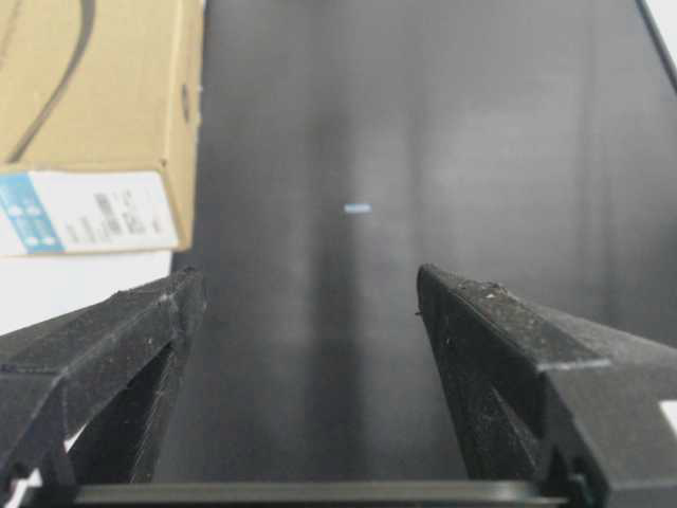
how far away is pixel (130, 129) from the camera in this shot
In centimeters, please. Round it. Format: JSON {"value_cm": 35}
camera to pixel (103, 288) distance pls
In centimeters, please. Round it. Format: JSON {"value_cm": 38}
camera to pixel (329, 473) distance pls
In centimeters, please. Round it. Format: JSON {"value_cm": 38}
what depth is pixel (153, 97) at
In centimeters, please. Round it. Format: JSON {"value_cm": 36}
